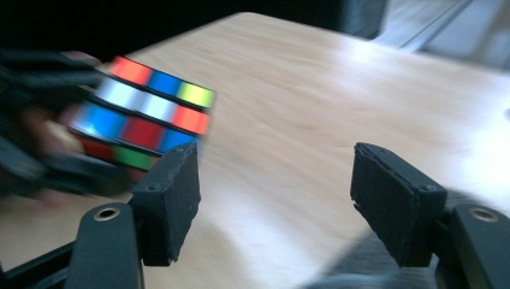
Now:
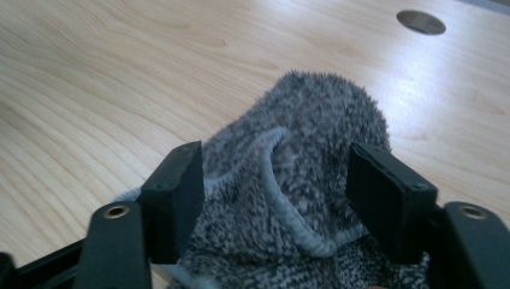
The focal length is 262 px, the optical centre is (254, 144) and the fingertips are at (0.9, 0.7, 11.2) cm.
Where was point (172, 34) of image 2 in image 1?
[305, 135]
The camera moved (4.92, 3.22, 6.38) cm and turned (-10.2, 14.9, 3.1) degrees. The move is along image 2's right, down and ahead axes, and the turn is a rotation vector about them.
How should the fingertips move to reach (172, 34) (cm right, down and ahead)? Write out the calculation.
Match in image 1: (305, 135)
Lens distortion: small
Without the rotation = (305, 135) rotated by (10.2, -14.9, -3.1) degrees = (235, 87)
Disparity in x = 235 - 172 = 63 px
Pixels from centre = 235 - 254 = -19 px
Depth = (focal length × move right - pixels from centre × move ahead) / disparity = (262 × 4.92 - (-19) × 6.38) / 63 = (1289.04 - (-121.22)) / 63 = 1410.26 / 63 = 22.4 cm
Right of the camera = (x - centre x) × depth / focal length = (172 - 254) × 22.4 / 262 = -7.0 cm
Down from the camera = (y - centre y) × depth / focal length = (34 - 144) × 22.4 / 262 = -9.4 cm
Offset = (right, down, depth) - fingertips = (-7.0, -9.4, 22.4) - (0.9, 0.7, 11.2) = (-7.9, -10.1, 11.2) cm
Would the fingertips close on that exact spot? no
